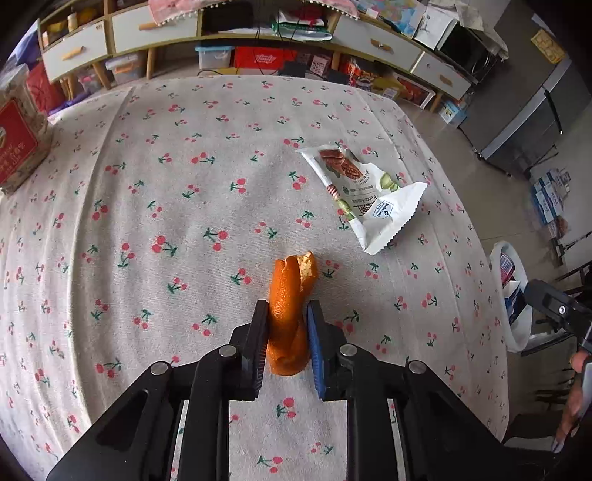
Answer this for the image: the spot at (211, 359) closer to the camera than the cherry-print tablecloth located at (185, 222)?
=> yes
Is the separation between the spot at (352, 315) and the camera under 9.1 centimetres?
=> no
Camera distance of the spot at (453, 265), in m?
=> 0.178
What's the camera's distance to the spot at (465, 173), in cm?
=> 89.7
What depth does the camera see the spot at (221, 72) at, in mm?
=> 725
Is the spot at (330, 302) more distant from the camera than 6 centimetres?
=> yes
